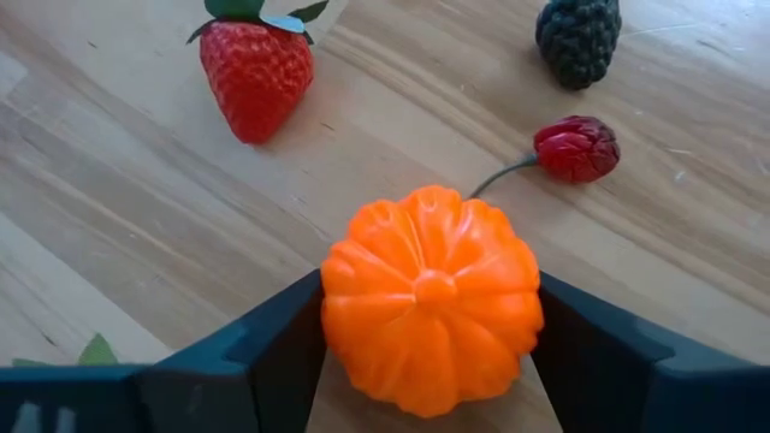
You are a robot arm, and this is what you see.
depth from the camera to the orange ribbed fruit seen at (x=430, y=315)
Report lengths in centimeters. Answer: ~8.0 cm
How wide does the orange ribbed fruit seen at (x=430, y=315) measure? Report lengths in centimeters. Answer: ~5.0 cm
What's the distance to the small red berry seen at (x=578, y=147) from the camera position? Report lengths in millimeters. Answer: ~103 mm
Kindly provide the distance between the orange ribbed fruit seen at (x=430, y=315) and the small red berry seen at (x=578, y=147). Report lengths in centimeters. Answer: ~6.1 cm
